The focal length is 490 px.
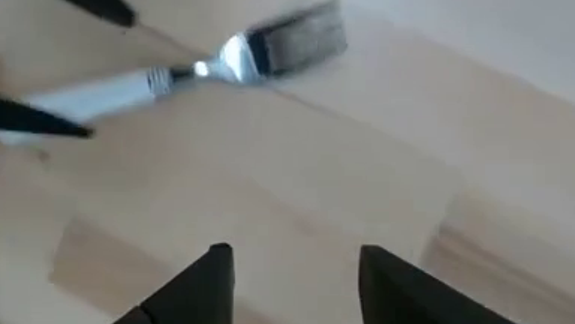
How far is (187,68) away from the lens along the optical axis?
215 mm

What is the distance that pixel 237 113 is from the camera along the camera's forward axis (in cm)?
21.3

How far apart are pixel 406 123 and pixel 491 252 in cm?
6.3

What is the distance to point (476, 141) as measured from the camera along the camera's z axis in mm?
201

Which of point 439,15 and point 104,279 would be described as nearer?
point 439,15

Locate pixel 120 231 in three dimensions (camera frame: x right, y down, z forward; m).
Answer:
(-0.079, 0.033, 0.224)

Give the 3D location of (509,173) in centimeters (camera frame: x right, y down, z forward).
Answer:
(8.8, 0.5, 20.0)

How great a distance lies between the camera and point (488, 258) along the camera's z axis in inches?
8.01

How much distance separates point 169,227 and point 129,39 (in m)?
0.087

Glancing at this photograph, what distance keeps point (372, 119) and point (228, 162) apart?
64mm

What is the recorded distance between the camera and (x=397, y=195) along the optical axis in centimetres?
20.7

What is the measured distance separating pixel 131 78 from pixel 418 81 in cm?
12.5

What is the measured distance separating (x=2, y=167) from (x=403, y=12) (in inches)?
7.82

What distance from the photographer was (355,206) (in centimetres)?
20.9

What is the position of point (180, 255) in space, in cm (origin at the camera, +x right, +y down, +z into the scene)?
(-5.0, 4.3, 22.1)

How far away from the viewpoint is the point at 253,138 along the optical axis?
213mm

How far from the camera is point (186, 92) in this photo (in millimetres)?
216

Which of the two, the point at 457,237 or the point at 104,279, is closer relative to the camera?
the point at 457,237

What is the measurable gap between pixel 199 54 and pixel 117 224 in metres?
0.087

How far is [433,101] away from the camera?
0.664ft

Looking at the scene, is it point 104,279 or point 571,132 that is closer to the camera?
point 571,132
